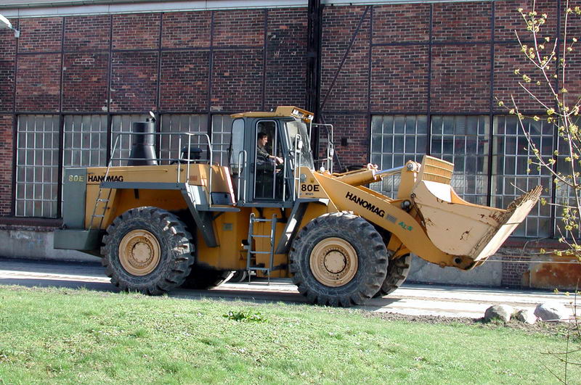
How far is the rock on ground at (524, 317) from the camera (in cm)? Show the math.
Edges: (514, 314), (537, 318)
Real size ≈ 33.7 cm
Size in the image = √((537 − 514)² + (318 − 314)²) = 23 px
Focal length ≈ 750 px
Distance from the camera = focal length × real size ÷ size in the image = 750 × 33.7 ÷ 23 = 1098.9 cm
